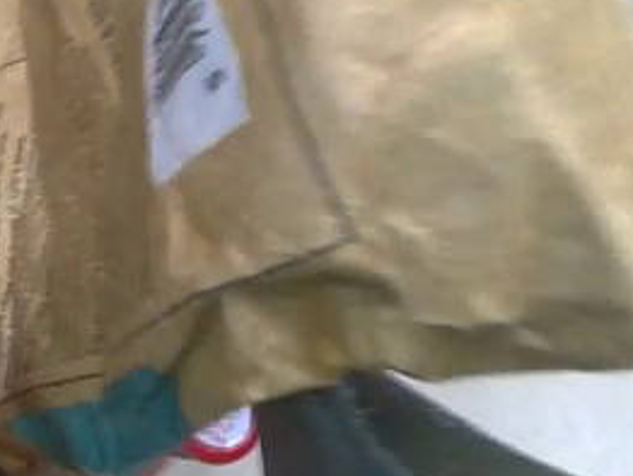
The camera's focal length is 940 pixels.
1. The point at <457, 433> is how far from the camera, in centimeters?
About 9.2 centimeters
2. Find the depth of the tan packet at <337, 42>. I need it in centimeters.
About 8.6 centimeters
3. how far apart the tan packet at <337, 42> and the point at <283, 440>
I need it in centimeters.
About 5.5 centimeters
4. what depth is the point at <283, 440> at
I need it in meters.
About 0.119 meters
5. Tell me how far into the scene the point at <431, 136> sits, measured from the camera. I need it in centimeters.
About 8.5 centimeters
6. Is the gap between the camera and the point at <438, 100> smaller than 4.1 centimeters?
No
